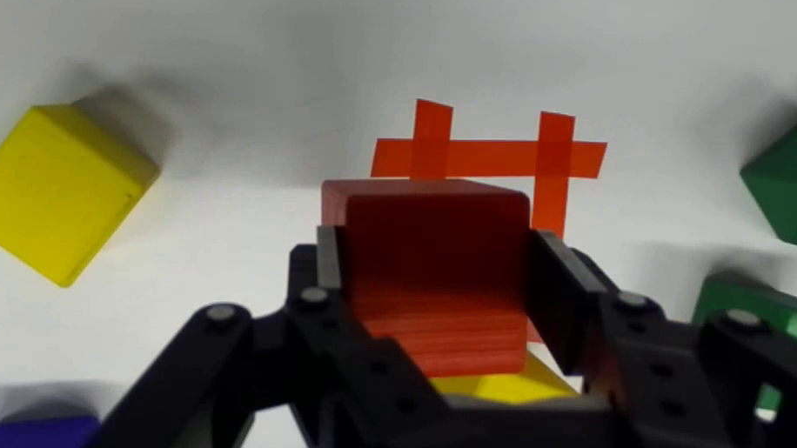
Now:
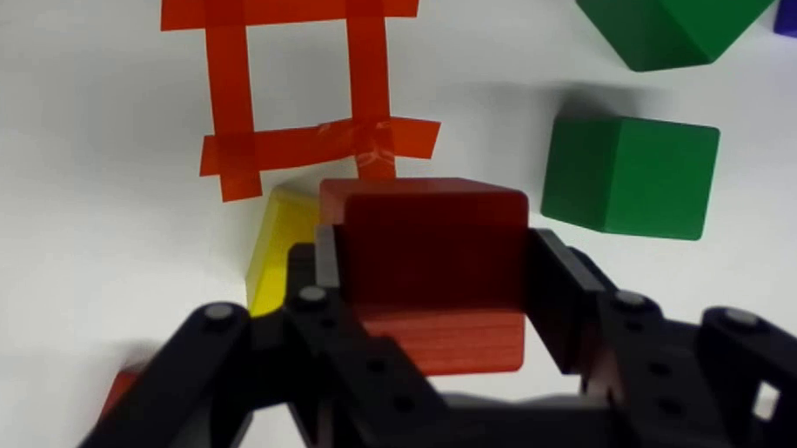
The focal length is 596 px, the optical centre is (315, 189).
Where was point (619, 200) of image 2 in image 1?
hidden
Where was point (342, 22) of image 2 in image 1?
[531, 179]
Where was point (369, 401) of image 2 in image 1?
on the gripper
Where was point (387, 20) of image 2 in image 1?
[571, 180]
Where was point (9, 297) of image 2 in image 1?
hidden
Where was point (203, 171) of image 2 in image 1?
hidden
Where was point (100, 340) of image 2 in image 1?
out of view
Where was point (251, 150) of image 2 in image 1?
hidden
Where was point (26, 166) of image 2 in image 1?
[234, 290]
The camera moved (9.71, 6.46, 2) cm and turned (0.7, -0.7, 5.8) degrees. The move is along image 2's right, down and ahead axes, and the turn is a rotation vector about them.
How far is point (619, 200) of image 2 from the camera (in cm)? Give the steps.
Same point in image 1: hidden, so can't triangulate
Depth by eye ≈ 25.0 cm
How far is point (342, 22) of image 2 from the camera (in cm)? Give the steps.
Same point in image 1: (531, 179)
Lens distortion: small
Without the rotation = (531, 179) rotated by (-0.7, 0.7, -5.8) degrees = (537, 164)
Disparity in x = 537 − 342 = 195 px
Pixels from centre = 537 − 315 = 222 px
Depth = (focal length × move right − pixels from centre × move ahead) ÷ disparity = (596 × 9.71 − 222 × 2) ÷ 195 = (5787.16 − 444) ÷ 195 = 5343.16 ÷ 195 = 27.4 cm
